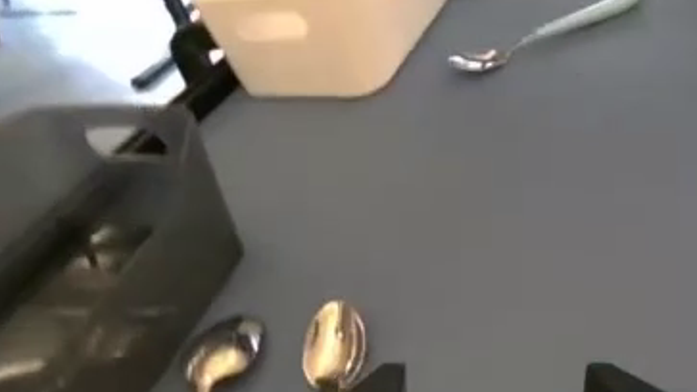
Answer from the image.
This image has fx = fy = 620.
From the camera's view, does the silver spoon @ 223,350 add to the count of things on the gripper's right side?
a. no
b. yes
a
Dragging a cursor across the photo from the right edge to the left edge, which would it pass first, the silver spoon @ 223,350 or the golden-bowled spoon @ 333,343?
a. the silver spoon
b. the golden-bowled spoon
b
